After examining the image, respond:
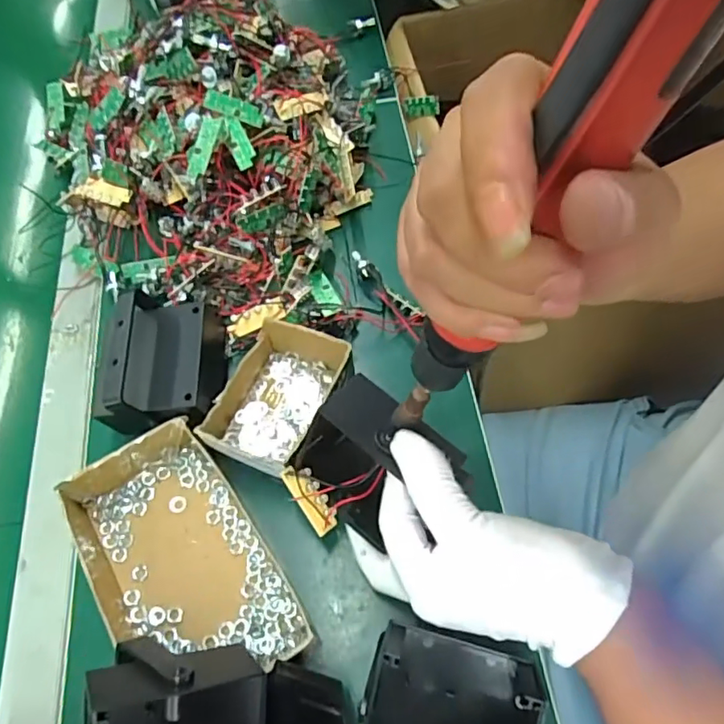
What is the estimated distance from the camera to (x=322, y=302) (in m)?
0.463

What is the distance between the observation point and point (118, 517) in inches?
15.31

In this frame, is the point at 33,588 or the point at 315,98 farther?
the point at 315,98

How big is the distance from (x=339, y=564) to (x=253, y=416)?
12.9cm

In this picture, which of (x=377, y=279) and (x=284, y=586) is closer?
(x=284, y=586)

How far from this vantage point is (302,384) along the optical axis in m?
0.435

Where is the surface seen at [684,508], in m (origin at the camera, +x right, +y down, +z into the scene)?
(0.196, 0.091, 0.345)

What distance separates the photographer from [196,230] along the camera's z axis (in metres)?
0.483

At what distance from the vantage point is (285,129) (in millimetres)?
482

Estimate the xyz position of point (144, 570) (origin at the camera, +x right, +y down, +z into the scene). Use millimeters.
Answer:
(-149, 143, 372)

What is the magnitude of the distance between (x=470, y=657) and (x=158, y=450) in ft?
0.808

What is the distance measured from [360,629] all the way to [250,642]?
0.070 metres

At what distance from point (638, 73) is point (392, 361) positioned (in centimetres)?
32.1

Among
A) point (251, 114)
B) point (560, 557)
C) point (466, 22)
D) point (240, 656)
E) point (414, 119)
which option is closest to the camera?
point (560, 557)

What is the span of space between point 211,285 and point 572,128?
1.164ft

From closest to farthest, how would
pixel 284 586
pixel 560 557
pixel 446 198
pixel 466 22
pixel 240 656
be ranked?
pixel 446 198 → pixel 560 557 → pixel 240 656 → pixel 284 586 → pixel 466 22

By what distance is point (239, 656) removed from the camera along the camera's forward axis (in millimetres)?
288

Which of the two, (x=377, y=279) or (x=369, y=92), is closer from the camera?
(x=377, y=279)

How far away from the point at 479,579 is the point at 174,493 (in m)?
0.233

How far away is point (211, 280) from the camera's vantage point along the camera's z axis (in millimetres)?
464

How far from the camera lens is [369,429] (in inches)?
12.32

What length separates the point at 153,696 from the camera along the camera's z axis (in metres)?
0.249

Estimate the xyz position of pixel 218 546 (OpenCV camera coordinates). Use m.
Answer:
(-0.099, 0.128, 0.377)
